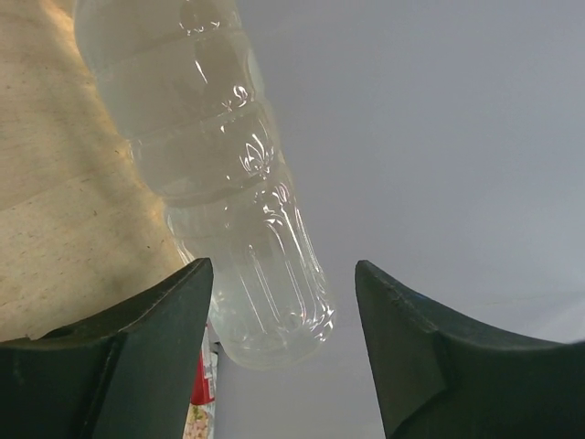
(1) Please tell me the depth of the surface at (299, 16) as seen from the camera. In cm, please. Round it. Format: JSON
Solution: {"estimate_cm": 30}
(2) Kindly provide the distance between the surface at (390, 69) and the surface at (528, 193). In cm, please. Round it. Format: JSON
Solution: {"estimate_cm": 33}
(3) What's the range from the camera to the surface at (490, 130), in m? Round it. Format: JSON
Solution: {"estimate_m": 0.41}
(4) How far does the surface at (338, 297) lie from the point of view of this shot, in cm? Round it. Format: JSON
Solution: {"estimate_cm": 83}
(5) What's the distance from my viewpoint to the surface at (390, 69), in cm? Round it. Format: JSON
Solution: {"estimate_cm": 34}
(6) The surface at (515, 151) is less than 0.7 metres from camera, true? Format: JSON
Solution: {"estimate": true}
